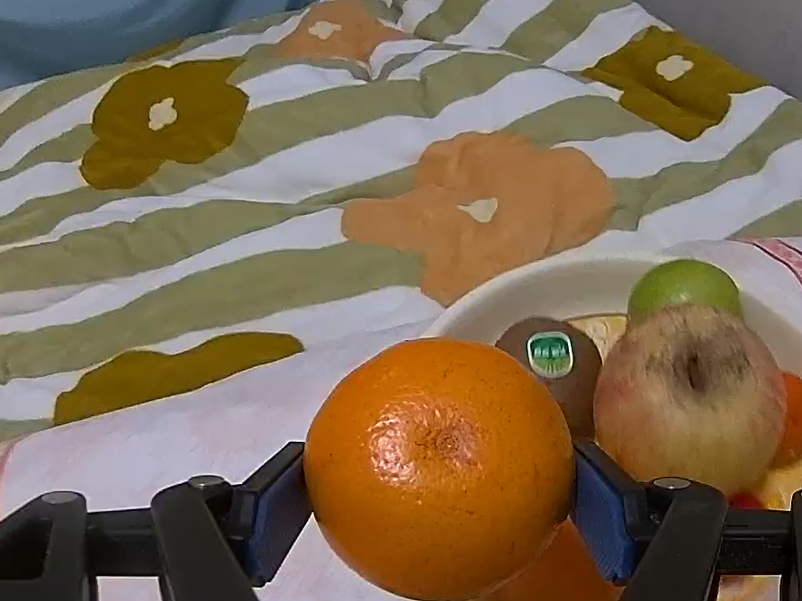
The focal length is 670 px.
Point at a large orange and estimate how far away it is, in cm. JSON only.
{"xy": [438, 455], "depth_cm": 12.1}
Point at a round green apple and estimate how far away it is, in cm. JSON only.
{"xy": [683, 281], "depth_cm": 27.7}
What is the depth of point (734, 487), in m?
0.21
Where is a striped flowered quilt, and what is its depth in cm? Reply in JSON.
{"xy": [208, 208], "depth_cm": 72.9}
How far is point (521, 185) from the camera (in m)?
0.70
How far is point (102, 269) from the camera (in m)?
0.69
